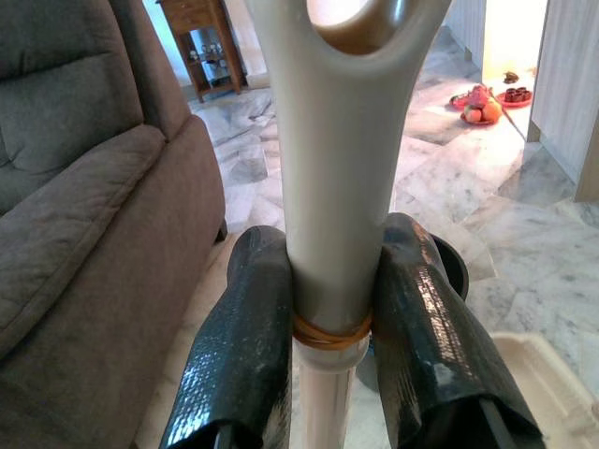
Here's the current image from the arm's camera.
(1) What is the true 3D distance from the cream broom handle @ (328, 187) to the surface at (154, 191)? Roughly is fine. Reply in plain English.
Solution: Approximately 96 cm.
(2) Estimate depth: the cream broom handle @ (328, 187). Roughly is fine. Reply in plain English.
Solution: It's about 7 cm away.
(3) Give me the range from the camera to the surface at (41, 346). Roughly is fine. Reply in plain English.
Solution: It's 60 cm away.
